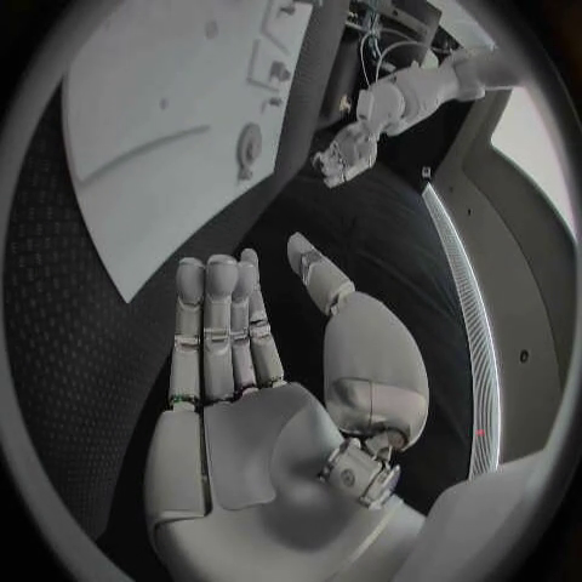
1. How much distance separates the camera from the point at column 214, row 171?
Depth: 18.5 centimetres.
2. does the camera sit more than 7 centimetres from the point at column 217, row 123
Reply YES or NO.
YES
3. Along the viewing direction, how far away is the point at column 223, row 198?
Looks like 23.5 centimetres.
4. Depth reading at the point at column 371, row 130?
It's 26.9 centimetres away.
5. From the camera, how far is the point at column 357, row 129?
It's about 28.8 centimetres away.
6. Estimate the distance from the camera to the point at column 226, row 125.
It's about 16.0 centimetres away.
